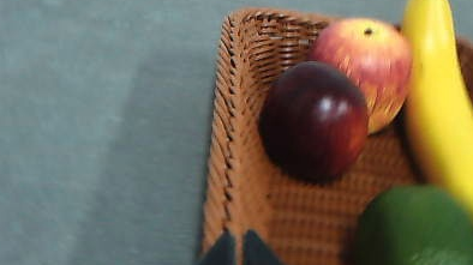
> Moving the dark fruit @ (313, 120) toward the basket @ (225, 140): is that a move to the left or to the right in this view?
left
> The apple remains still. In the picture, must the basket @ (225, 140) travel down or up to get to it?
up
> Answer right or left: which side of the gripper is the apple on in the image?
right
